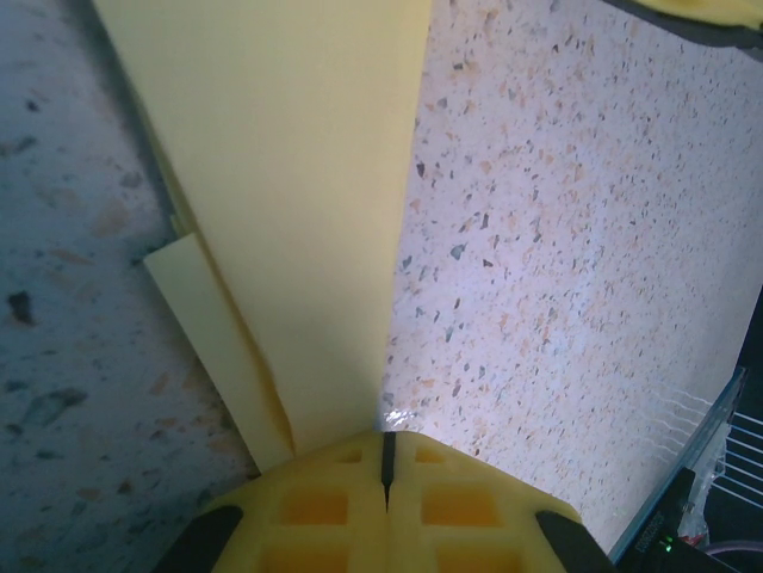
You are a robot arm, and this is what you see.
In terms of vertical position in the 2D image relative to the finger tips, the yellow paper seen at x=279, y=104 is further up.
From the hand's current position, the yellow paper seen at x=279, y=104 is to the left.
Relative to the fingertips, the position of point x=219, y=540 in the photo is lower.
